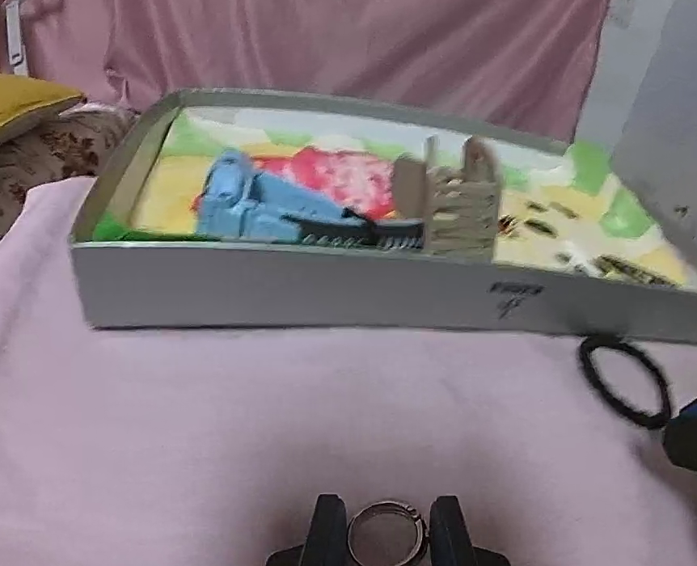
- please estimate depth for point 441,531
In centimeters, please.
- The range from the camera to point 441,531 is 9 cm.
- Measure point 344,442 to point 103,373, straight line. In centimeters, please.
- A string stretched from point 344,442 to point 103,373 would measure 9 cm.
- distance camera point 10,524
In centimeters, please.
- The depth of point 10,524 is 10 cm.
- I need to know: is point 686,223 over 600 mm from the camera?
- Yes
